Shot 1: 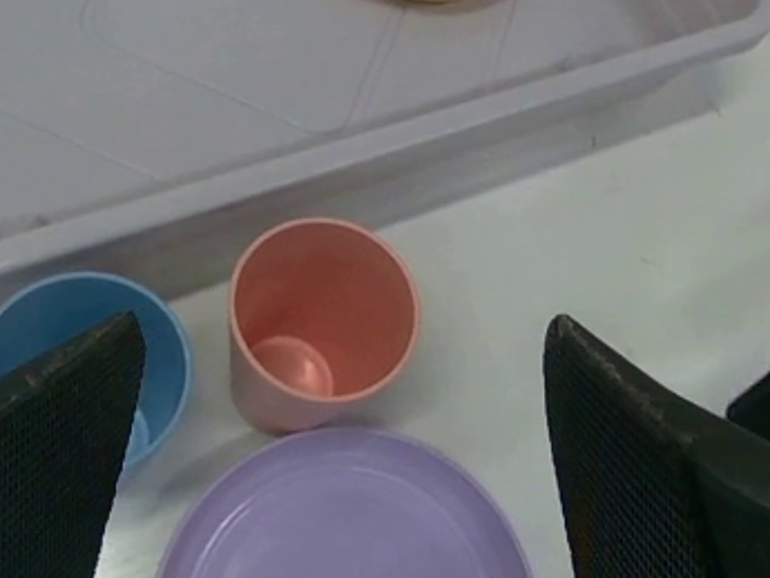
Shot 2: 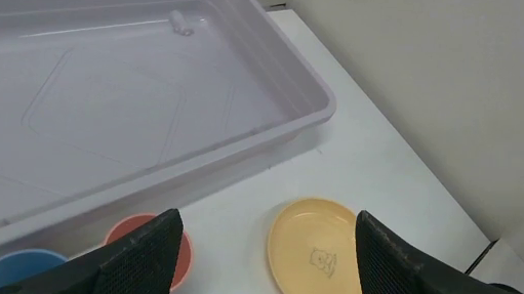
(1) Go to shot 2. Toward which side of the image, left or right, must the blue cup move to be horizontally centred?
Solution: right
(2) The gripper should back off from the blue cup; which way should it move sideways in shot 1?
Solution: right
